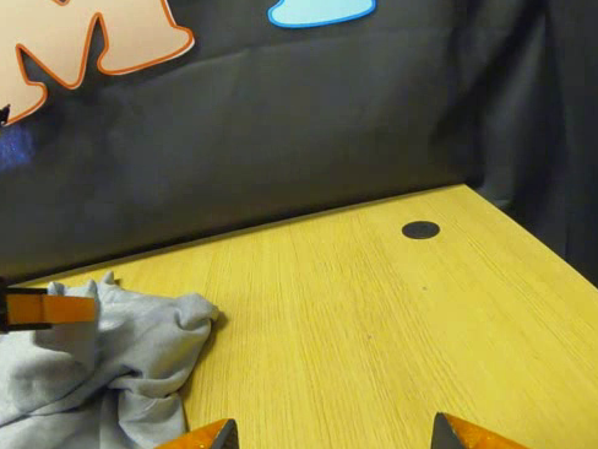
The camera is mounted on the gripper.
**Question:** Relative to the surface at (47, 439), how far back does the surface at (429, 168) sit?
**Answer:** Relative to the camera, the surface at (429, 168) is deeper than the surface at (47, 439) by 14.7 in.

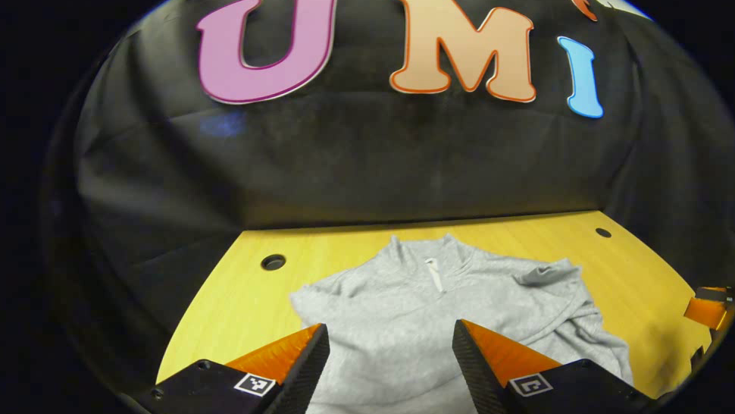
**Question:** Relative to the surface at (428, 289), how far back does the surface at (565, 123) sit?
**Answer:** Relative to the camera, the surface at (565, 123) is deeper than the surface at (428, 289) by 2.4 in.

